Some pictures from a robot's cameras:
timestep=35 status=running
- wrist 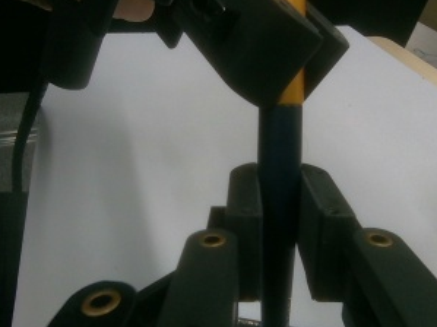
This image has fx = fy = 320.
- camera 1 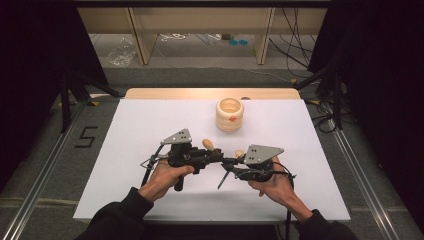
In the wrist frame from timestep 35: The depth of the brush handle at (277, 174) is 8.2 centimetres.
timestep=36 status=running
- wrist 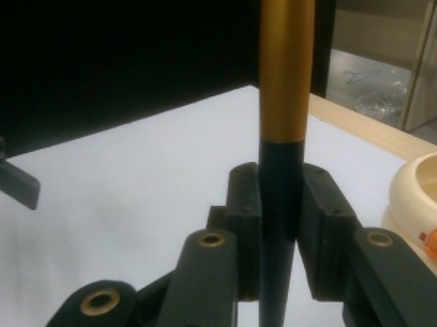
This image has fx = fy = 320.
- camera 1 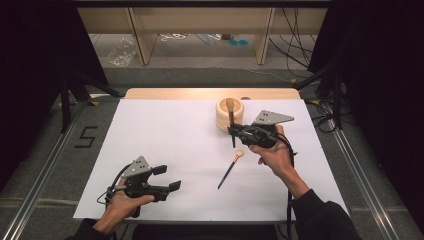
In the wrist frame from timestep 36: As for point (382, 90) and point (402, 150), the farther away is point (382, 90).
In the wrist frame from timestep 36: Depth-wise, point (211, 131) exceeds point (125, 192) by 10.0 centimetres.
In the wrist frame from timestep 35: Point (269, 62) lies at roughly 6.5 centimetres from the camera.
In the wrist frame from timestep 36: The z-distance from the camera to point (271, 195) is 8.9 centimetres.
